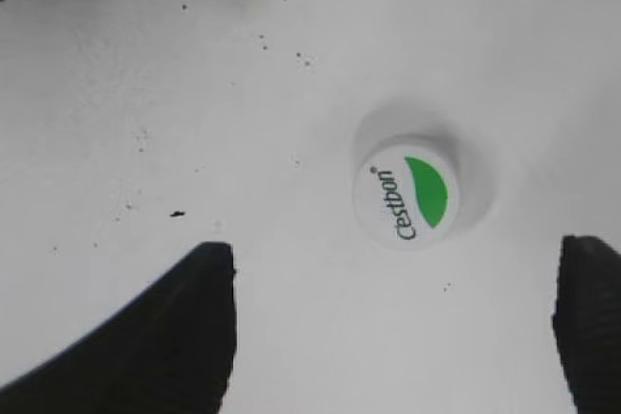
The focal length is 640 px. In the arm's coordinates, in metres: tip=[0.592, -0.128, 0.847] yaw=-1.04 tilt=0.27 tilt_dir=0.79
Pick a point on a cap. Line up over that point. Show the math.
Cap: at (408, 190)
Going straight down, the gripper lands at: (408, 213)
Error right in the picture ~ -0.001 m
Error up in the picture ~ 0.006 m
Picture right, in the arm's axes = (cos(yaw), sin(yaw)) = (cos(-1.04), sin(-1.04)) = (0.506, -0.862)
Picture up, in the arm's axes = (-sin(yaw), cos(yaw)) = (0.862, 0.506)
Move = error right * picture right + error up * picture up = -0.001 * (0.506, -0.862) + 0.006 * (0.862, 0.506) = (0.005, 0.004) m
Target = tip + move = (0.592, -0.128) + (0.005, 0.004) = (0.597, -0.124) m
Length of the move = sqrt(0.005**2 + 0.004**2) = 0.006 m
Lined up already (within 0.02 m)? 0.006 < 0.02, so yes
